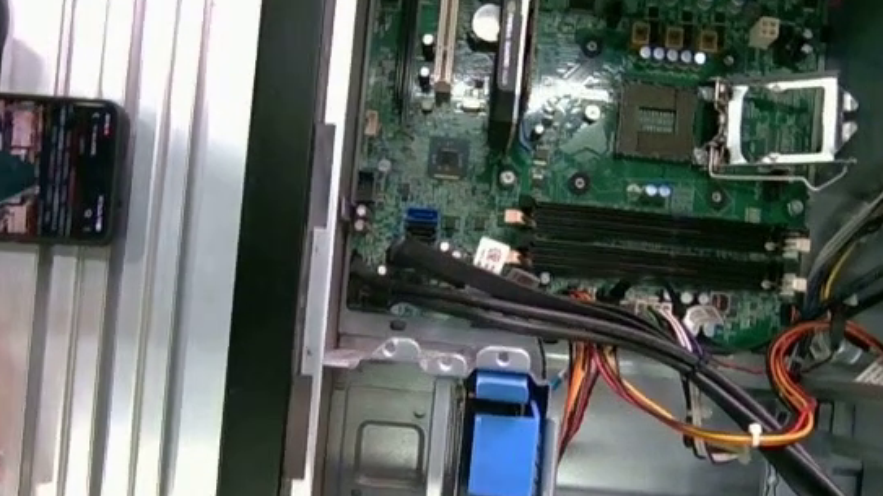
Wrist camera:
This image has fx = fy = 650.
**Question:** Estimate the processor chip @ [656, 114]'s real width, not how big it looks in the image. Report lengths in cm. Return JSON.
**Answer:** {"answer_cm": 4.0}

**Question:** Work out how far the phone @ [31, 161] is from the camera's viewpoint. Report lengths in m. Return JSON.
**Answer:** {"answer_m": 0.347}

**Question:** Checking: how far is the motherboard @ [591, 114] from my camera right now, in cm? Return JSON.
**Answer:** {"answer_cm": 34.4}

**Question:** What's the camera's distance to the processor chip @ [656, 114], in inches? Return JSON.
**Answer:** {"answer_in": 13.6}

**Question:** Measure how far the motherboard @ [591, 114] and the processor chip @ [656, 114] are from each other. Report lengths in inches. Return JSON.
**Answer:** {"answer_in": 1.4}

